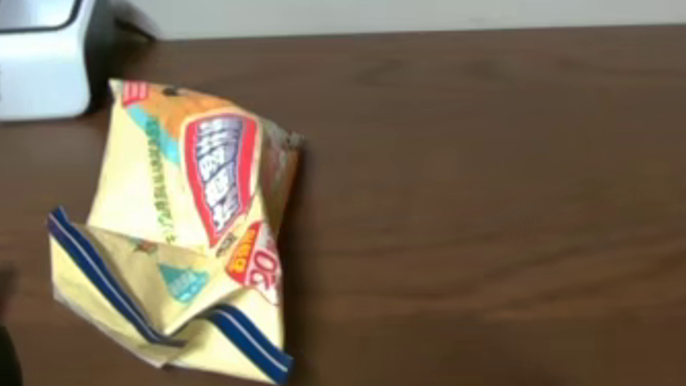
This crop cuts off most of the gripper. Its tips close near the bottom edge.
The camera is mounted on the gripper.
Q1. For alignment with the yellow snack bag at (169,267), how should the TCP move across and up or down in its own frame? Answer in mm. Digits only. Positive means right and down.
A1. (-78, 101)

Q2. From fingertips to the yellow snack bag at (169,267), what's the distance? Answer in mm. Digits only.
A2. 210

